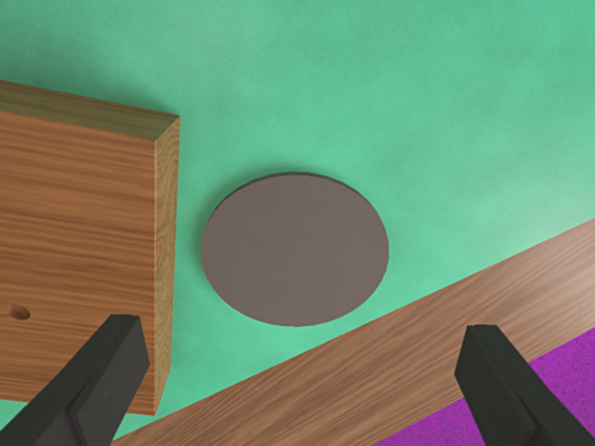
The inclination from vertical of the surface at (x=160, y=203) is 1°.
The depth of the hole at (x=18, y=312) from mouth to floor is 3mm.
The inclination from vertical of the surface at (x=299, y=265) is 90°.
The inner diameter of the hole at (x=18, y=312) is 10mm.
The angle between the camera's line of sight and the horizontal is 58°.
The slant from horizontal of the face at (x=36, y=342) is 0°.
